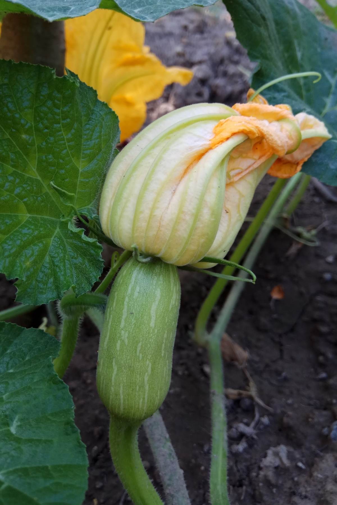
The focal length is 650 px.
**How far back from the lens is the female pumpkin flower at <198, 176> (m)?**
0.308 meters

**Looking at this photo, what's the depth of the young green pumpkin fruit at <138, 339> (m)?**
0.316 meters

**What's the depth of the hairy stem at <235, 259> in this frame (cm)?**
46.0 centimeters

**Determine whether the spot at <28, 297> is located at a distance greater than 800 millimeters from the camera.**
No

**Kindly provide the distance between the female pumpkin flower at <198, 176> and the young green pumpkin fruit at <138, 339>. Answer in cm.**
8.4 centimeters

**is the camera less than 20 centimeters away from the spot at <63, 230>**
No

